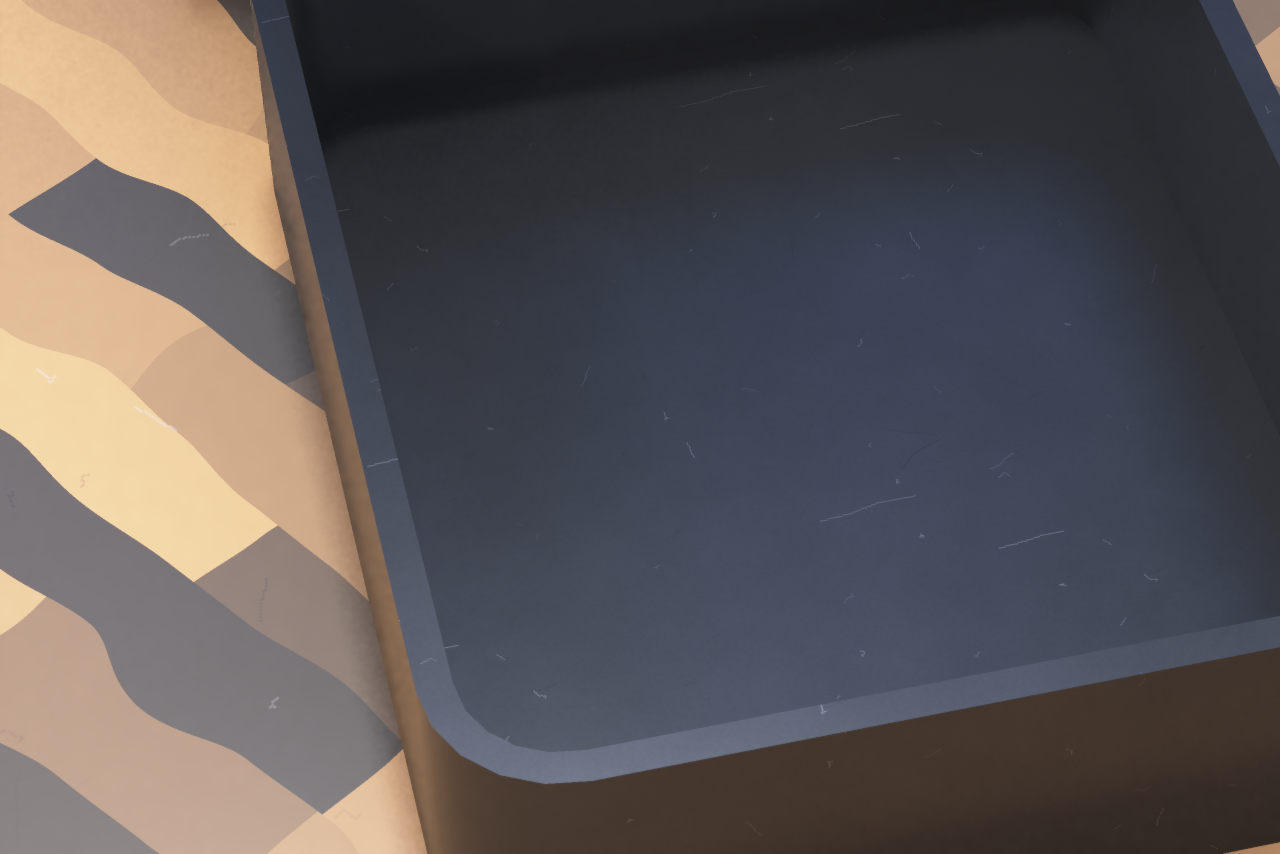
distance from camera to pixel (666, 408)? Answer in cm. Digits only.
91.7
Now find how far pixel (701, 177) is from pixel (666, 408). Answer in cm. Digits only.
8.0
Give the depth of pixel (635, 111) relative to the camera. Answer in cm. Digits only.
98.5
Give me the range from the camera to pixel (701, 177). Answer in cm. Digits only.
96.9
